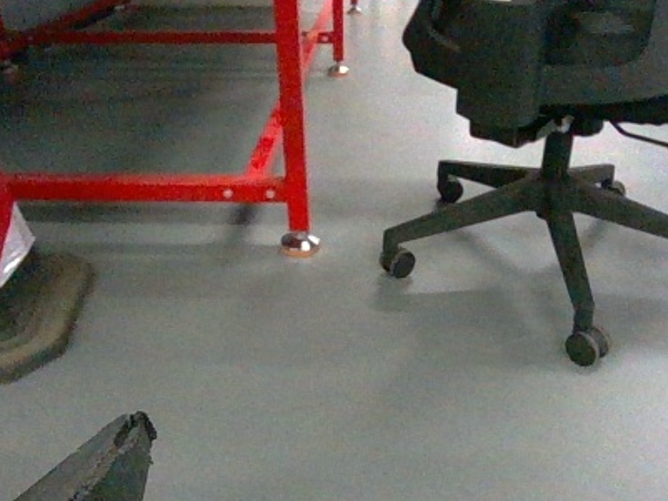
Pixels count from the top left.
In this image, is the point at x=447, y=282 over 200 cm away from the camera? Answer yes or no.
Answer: no
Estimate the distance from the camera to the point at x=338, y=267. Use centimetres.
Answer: approx. 126.7 cm
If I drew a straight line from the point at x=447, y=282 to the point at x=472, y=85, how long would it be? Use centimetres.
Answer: approx. 38.7 cm
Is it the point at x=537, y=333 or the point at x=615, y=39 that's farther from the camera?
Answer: the point at x=537, y=333
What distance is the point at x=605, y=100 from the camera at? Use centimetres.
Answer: approx. 89.8 cm
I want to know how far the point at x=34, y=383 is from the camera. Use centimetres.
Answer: approx. 98.6 cm
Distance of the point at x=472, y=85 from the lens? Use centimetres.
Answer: approx. 96.4 cm
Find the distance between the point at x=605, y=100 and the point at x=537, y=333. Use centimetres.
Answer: approx. 38.4 cm
